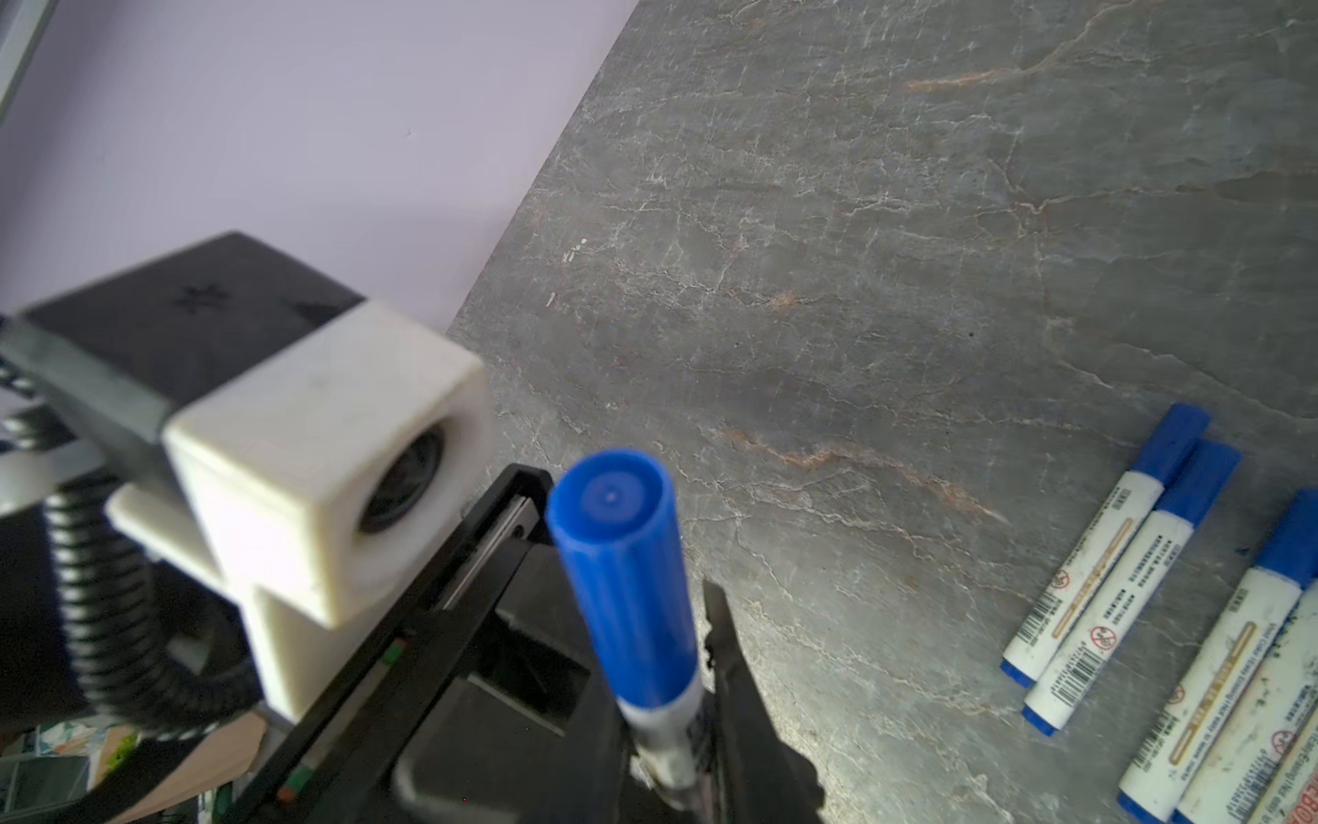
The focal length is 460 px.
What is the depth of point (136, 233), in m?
0.449
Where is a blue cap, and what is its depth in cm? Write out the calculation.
Pixel: (1164, 453)
Endpoints: (1149, 475), (1195, 407)
Size in pixels = √((1195 − 1149)² + (475 − 407)²) = 82 px
Real size ≈ 3.4 cm
Distance = focal length × real size / size in pixels = 460 × 3.4 / 82 = 19.1 cm
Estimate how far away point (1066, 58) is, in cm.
27.8
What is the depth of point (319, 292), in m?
0.067
